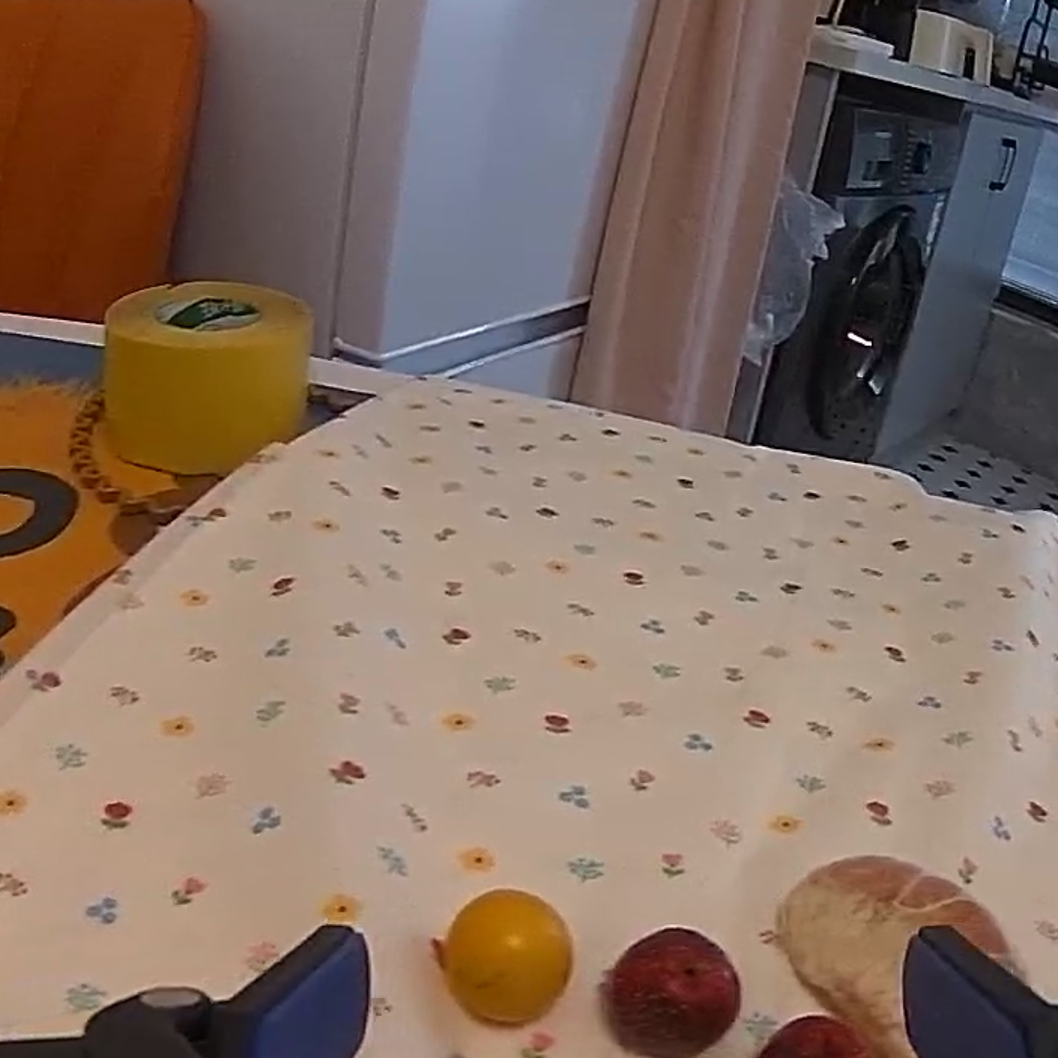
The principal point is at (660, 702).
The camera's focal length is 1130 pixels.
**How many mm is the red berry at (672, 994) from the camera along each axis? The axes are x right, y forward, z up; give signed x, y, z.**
5, 207, -59

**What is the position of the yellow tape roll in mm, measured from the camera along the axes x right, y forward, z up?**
-152, 357, 110

